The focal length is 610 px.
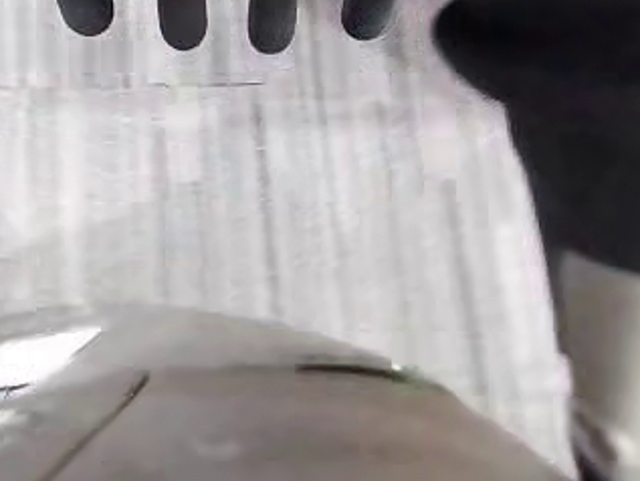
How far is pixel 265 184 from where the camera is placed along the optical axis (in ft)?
2.155

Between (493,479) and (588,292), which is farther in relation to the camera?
(493,479)

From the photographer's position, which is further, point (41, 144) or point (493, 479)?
point (41, 144)

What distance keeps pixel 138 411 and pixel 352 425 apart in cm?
6.4

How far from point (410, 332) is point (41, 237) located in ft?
1.316

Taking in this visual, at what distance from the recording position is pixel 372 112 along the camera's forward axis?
0.708 metres

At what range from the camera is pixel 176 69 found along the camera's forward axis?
0.640m

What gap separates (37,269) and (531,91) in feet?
1.912

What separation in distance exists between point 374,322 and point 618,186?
0.610m

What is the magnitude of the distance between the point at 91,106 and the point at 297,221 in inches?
9.87

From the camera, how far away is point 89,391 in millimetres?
196

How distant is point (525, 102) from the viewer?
3.13 inches

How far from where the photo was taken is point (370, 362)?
217 millimetres

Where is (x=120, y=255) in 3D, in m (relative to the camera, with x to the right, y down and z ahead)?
(-0.202, 0.015, 0.599)

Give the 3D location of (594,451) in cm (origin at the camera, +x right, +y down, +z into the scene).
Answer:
(5.0, 3.9, 12.5)

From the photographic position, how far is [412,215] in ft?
2.324

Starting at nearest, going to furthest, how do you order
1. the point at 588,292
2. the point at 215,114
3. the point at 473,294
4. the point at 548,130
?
the point at 548,130 < the point at 588,292 < the point at 215,114 < the point at 473,294

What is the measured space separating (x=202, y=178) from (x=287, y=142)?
0.105 metres

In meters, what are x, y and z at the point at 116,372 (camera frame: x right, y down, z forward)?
(-0.071, 0.046, 0.208)

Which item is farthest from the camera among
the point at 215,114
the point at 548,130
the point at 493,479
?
the point at 215,114

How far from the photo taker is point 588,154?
0.075 meters

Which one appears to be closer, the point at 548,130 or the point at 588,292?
the point at 548,130

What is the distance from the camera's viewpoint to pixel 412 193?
71.2 centimetres
